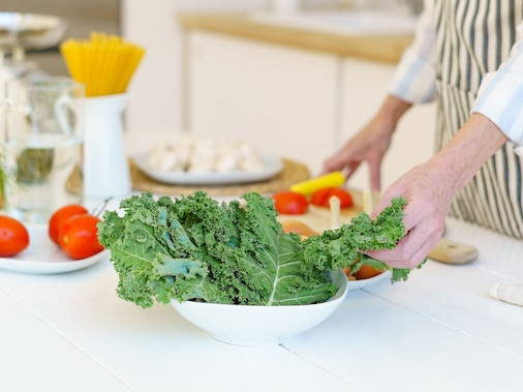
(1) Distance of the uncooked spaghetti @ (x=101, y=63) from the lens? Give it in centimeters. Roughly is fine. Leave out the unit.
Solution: 247
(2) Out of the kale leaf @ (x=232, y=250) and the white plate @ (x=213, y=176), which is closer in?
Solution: kale leaf
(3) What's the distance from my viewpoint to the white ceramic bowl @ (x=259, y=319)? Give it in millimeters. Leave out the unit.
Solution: 1855
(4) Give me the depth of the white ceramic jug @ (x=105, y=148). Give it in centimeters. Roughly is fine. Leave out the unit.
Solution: 252
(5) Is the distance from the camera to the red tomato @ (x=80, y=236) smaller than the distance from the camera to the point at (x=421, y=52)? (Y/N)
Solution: Y
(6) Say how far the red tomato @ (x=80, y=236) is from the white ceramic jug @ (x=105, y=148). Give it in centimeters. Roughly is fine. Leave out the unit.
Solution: 41
